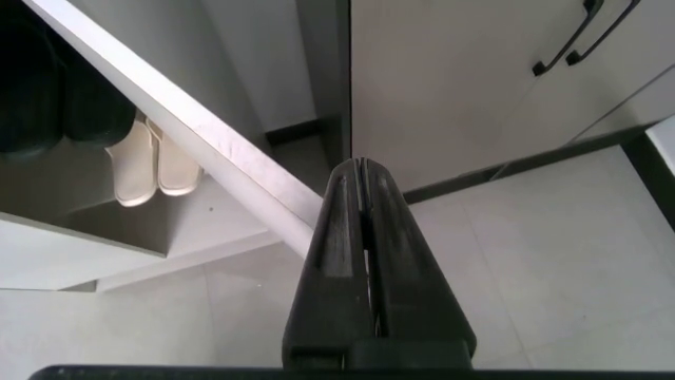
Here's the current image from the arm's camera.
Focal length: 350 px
Input: Compute the depth of the white slippers at x=148, y=169 in camera coordinates. Use cm. Format: JSON
Output: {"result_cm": 62.7}
Input: If you measured straight from the surface at x=54, y=340 to the white slippers at x=148, y=169 with a ruler, what would you get (cm)? Format: JSON
Output: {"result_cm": 69.3}
Input: depth of the surface at x=583, y=168
Use cm. Format: JSON
Output: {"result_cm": 96.9}
Input: What's the straight distance from the surface at x=105, y=326 over to the surface at x=499, y=348 (cm)? Format: JSON
Output: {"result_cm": 104.1}
